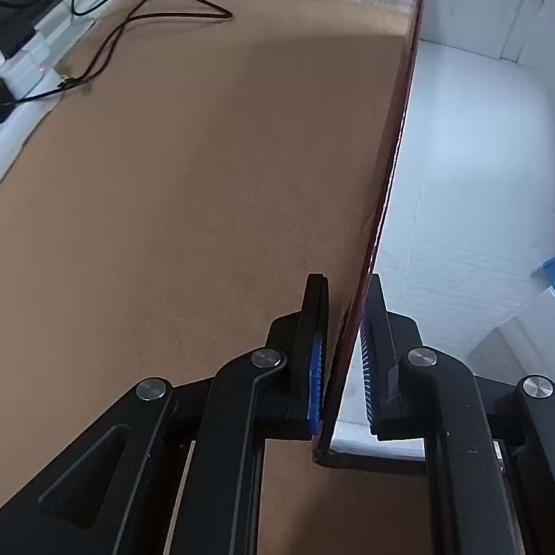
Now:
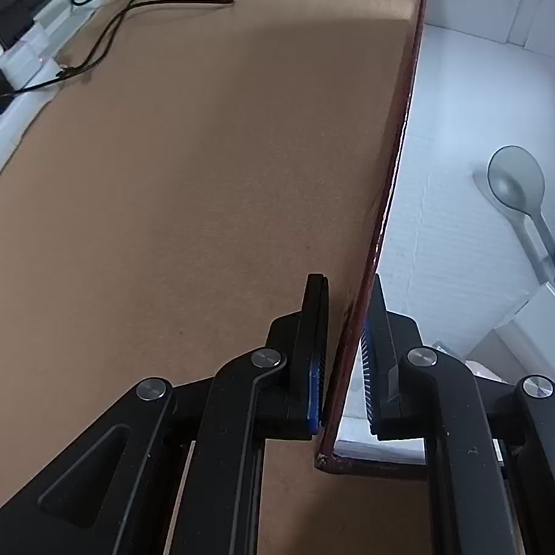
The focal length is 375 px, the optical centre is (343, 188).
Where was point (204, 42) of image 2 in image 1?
[203, 56]
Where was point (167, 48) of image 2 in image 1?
[166, 61]
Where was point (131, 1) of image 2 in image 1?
[131, 13]
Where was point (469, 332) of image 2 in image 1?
[460, 342]
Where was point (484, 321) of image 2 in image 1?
[476, 331]
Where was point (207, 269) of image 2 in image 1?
[206, 281]
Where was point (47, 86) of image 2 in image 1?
[48, 96]
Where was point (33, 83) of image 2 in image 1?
[34, 92]
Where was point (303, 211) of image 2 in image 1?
[300, 224]
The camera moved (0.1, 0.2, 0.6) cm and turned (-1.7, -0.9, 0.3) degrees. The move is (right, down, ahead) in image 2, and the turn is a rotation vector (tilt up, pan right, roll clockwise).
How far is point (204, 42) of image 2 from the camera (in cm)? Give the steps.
Match in image 1: (203, 56)
Lens distortion: too large to triangulate
Estimated depth: about 28.2 cm
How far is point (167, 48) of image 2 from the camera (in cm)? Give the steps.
Match in image 1: (166, 61)
Lens distortion: too large to triangulate
Estimated depth: about 27.9 cm
